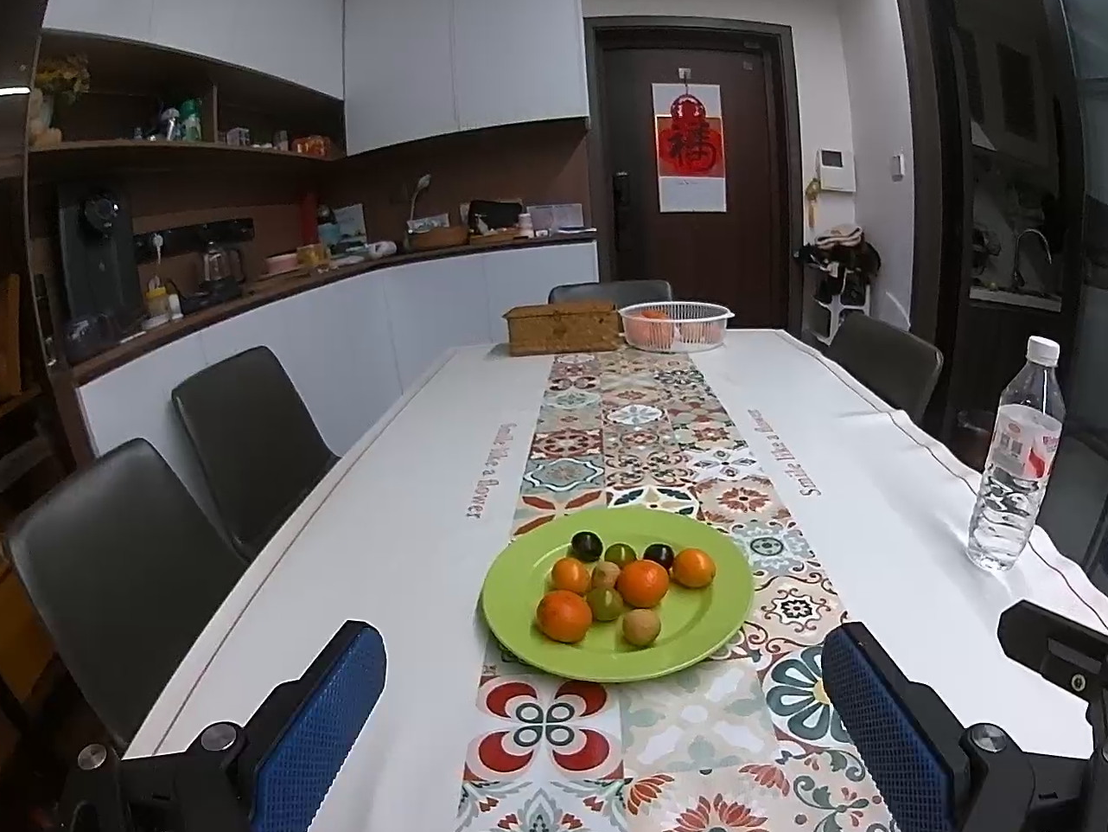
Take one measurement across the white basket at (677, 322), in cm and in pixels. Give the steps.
Actual span ~ 23.7 cm
Edge pixels: (621, 326), (727, 326)
Apparent span = 727 - 621 = 106 px
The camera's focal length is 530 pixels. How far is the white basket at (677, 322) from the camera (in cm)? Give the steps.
Distance from the camera = focal length * actual span / apparent span = 530 * 23.7 / 106 = 118.5 cm
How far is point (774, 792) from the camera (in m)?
0.26
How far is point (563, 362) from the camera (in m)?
1.10
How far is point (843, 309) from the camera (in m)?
2.07
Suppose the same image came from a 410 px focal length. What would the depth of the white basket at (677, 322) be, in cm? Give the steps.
Distance from the camera = focal length * actual span / apparent span = 410 * 23.7 / 106 = 91.7 cm
